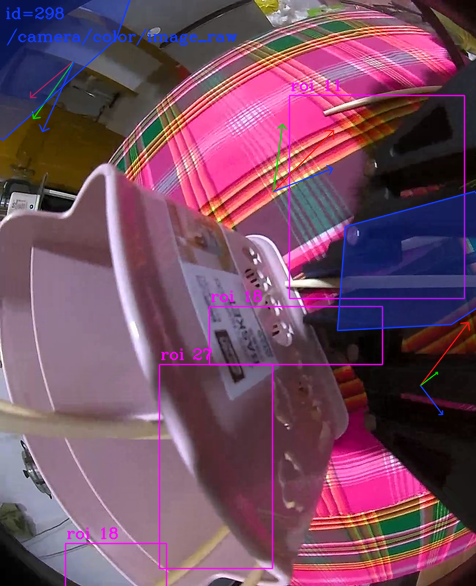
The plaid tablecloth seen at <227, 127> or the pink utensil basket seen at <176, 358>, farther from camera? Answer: the plaid tablecloth
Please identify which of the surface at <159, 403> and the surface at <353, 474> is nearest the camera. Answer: the surface at <159, 403>
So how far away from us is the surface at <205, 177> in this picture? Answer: approximately 16.3 cm
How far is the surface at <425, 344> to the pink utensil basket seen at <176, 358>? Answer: approximately 12.6 cm
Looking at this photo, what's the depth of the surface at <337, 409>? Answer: approximately 11.3 cm
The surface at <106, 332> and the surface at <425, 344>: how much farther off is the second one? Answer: approximately 2.6 cm
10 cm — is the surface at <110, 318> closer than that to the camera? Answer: yes
